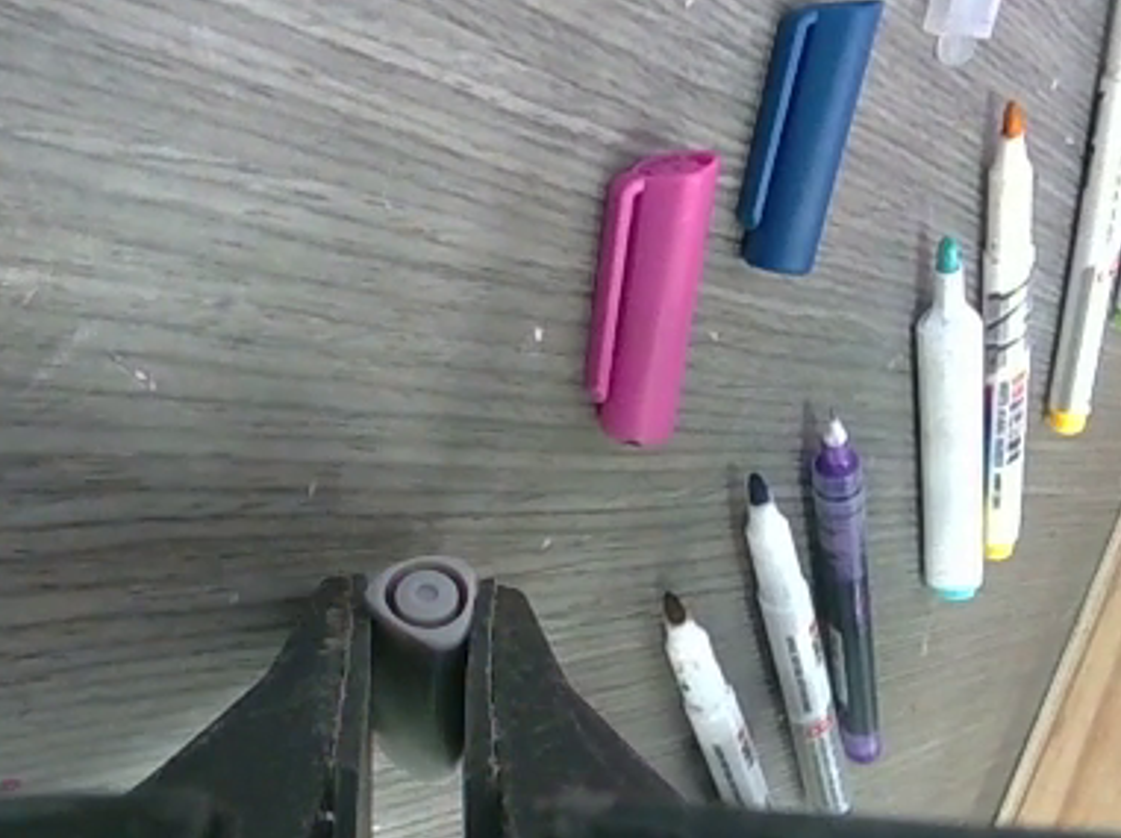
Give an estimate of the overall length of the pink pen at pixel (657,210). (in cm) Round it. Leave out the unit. 4
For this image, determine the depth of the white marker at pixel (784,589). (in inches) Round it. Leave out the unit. 9
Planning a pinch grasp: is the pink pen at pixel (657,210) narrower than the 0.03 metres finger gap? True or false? true
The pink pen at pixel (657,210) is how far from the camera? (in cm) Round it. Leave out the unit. 16
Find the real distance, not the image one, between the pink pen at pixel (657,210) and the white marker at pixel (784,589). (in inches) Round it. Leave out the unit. 4
